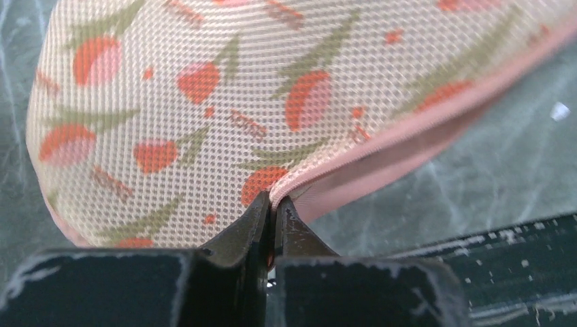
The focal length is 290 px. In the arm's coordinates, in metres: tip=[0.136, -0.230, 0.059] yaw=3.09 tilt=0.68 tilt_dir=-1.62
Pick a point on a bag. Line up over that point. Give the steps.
Bag: pixel (209, 101)
Spot straight below the gripper: (277, 188)
Offset right in the image ≈ -0.042 m
Offset up in the image ≈ 0.048 m
Image right, in the arm's axes = (cos(yaw), sin(yaw)) = (cos(3.09), sin(3.09)) = (-0.999, 0.052)
Image up, in the arm's axes = (-sin(yaw), cos(yaw)) = (-0.052, -0.999)
Move = offset right * image right + offset up * image up = -0.042 * (-0.999, 0.052) + 0.048 * (-0.052, -0.999) = (0.039, -0.050) m
Target = tip + move = (0.136, -0.230) + (0.039, -0.050) = (0.175, -0.280) m
Length of the move = sqrt(0.039^2 + (-0.050)^2) = 0.063 m
Lined up to begin with (within 0.02 m)? 0.063 >= 0.02, so no
